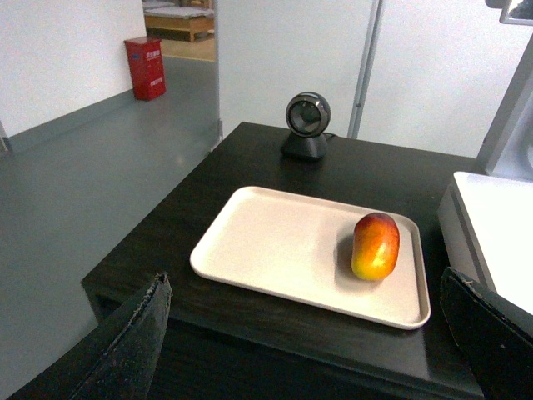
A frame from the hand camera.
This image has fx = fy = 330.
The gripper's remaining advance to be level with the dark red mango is 25.9cm.
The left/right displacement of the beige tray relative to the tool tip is 0.6cm left.
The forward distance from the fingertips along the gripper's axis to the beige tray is 32.1cm.
